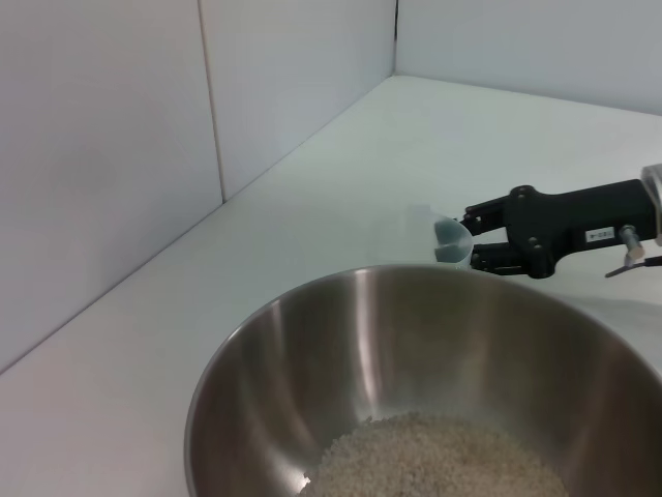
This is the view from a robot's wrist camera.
- which farther pixel [385, 64] or pixel [191, 169]: pixel [385, 64]
- pixel [395, 15] distance to camera: 83 centimeters
- pixel [654, 435] range from camera: 30 centimeters
- pixel [284, 210] range from camera: 59 centimeters
- depth of pixel [577, 387]: 34 centimeters
- viewer distance to pixel [124, 302]: 49 centimeters
